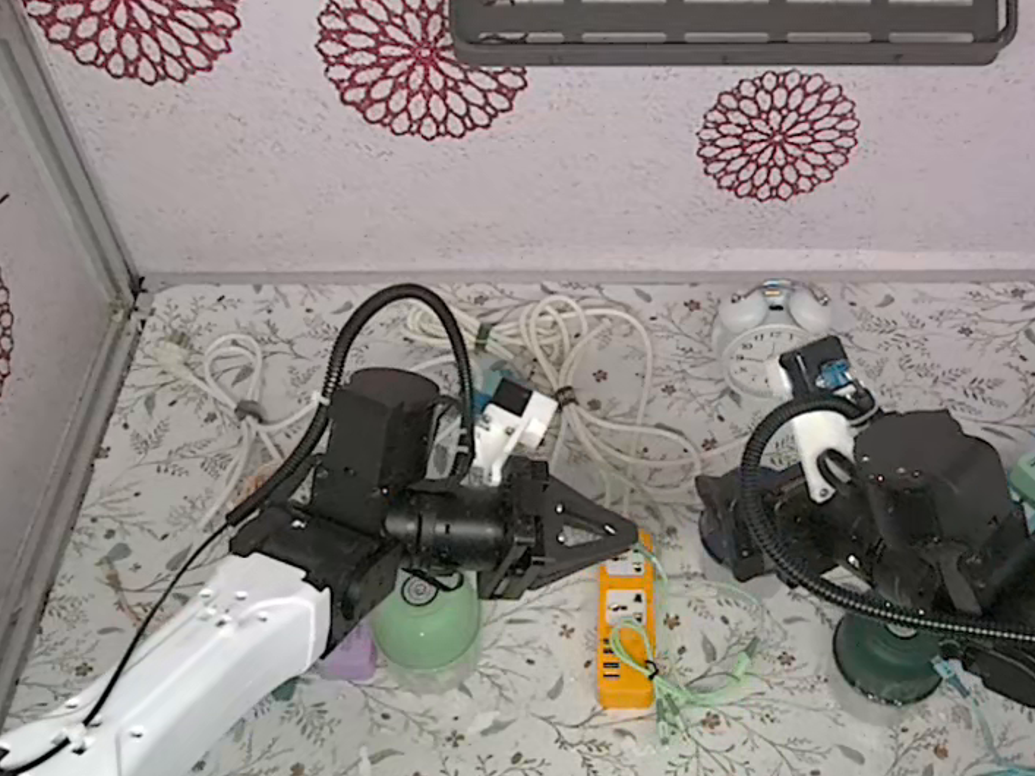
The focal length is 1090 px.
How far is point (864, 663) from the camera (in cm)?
85.0
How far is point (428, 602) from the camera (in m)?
0.861
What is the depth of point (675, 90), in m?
1.103
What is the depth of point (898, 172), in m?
1.184
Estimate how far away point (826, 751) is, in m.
0.899
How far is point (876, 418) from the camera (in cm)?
61.8
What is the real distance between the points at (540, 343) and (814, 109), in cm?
37.3
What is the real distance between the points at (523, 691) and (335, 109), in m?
0.606
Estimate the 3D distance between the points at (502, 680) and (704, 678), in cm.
17.4
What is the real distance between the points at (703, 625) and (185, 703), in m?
0.551
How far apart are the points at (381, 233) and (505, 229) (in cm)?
14.2
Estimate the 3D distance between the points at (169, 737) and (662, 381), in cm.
72.7
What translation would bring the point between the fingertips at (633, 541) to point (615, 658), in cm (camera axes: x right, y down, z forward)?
-0.9, 11.8, 14.2
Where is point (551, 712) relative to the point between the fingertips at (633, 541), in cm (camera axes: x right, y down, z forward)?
-6.3, 16.7, 15.7
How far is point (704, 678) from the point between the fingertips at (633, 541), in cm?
23.9
